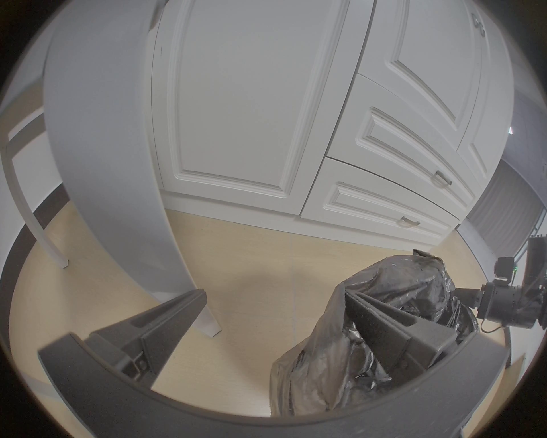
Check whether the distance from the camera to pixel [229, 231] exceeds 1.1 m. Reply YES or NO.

NO

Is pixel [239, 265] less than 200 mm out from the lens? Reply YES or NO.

NO

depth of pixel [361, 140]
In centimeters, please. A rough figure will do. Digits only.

26

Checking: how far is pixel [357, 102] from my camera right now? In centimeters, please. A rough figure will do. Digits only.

21

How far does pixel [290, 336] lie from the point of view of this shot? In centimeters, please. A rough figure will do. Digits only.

26

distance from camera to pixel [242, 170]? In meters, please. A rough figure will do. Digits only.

0.33

